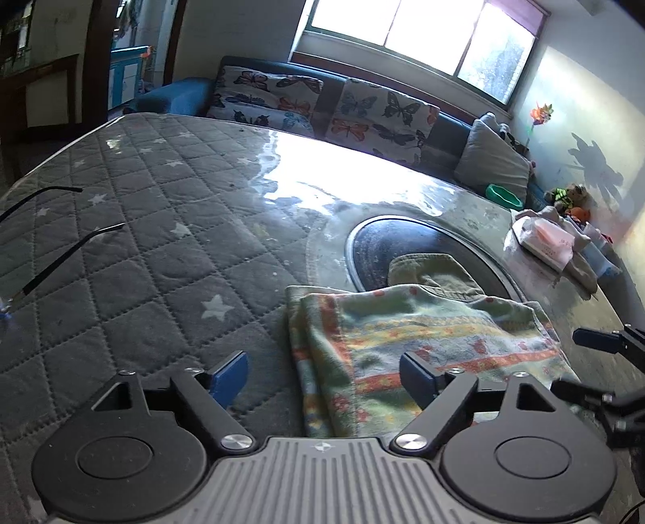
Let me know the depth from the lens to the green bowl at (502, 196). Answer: about 163.3 centimeters
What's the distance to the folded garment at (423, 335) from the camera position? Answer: about 22.3 centimeters
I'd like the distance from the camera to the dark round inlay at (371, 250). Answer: about 33.0 centimeters
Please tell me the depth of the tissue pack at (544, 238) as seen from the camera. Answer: about 46.6 centimeters
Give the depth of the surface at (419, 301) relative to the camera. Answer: about 25.7 centimeters
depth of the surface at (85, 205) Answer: about 25.2 centimeters
